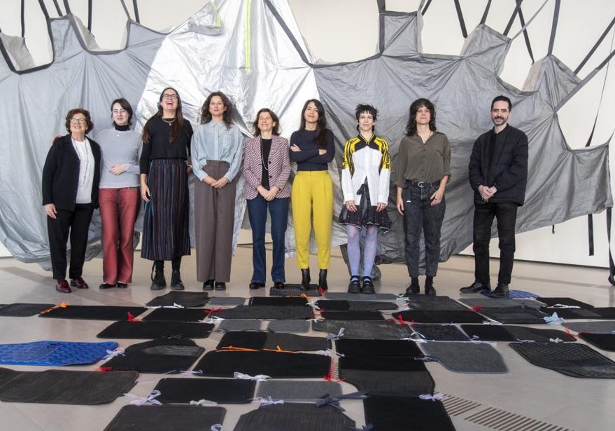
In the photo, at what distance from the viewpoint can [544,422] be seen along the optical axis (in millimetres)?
1753

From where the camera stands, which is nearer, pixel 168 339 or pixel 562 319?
pixel 168 339

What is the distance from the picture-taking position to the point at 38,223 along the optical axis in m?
3.85

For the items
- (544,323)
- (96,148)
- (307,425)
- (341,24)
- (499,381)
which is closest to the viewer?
(307,425)

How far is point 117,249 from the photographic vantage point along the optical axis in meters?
3.90

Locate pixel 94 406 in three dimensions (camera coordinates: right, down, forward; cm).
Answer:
(-72, 65, 173)

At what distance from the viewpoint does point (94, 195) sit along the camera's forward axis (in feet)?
12.4

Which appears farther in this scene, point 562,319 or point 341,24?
point 341,24

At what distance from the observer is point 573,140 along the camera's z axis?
5466 mm

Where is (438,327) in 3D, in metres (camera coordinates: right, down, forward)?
(0.69, 0.60, 2.84)

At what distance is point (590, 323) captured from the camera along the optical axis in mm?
3089

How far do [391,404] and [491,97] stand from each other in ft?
9.82

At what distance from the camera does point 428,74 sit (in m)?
4.08

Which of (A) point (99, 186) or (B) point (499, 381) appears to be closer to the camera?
(B) point (499, 381)

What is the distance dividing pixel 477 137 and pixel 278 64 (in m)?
1.67

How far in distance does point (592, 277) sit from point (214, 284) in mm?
3391

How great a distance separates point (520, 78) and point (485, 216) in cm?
264

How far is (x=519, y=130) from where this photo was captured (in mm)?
3929

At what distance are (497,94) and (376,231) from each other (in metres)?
1.46

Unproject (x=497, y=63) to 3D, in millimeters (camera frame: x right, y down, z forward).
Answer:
(1457, -1176, 4082)

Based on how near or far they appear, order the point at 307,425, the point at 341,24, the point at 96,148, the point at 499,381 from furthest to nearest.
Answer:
the point at 341,24, the point at 96,148, the point at 499,381, the point at 307,425

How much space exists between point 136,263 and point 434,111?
3194 mm

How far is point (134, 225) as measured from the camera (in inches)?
156
